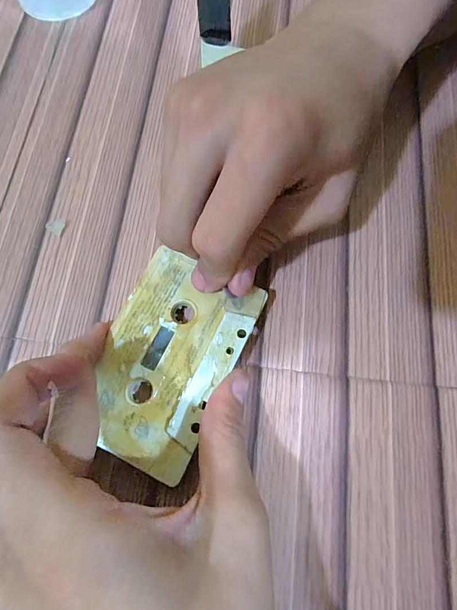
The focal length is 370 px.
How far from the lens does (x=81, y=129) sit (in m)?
0.23

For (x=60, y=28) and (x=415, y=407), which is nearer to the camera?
(x=415, y=407)

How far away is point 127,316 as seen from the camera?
18.2cm

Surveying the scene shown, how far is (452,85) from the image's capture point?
23.4 cm

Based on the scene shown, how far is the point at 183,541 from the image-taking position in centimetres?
12.3

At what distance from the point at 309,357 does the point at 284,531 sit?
7.8cm

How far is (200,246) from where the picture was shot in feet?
0.47

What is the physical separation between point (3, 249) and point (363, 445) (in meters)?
0.21

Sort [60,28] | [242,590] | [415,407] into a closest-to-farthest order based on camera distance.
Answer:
[242,590] < [415,407] < [60,28]

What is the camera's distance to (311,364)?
0.19 metres

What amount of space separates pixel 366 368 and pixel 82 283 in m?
0.15

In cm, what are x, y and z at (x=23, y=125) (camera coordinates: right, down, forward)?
(-13.1, -11.5, 22.7)

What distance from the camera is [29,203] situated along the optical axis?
210 mm

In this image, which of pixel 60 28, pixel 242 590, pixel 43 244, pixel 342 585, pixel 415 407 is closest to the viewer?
pixel 242 590

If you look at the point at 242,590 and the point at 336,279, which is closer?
the point at 242,590

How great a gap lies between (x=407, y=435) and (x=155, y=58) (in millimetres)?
274

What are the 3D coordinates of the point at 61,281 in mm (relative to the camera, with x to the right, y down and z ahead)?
(-91, -13, 197)

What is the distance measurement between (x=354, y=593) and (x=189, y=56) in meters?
0.32

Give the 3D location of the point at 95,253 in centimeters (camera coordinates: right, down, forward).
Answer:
(-7.4, -2.9, 20.1)

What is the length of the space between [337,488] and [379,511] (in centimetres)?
2.0

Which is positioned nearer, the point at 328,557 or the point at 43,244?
the point at 328,557

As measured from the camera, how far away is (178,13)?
25.3cm

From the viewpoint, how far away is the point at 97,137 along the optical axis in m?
0.22
